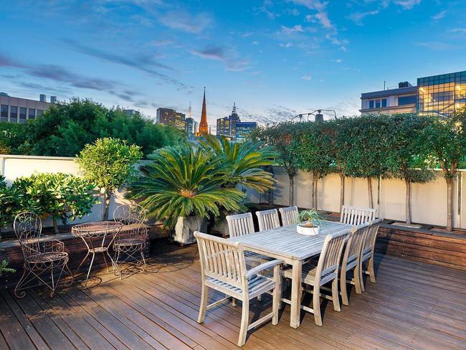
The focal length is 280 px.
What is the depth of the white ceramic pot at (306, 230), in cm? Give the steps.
Opposite edges: (296, 228), (319, 231)
True span ≈ 31.0 cm
Span in pixels = sqrt((319 - 296)^2 + (231 - 228)^2) = 23 px
Depth = focal length * true span / span in pixels = 280 * 31.0 / 23 = 377.4 cm
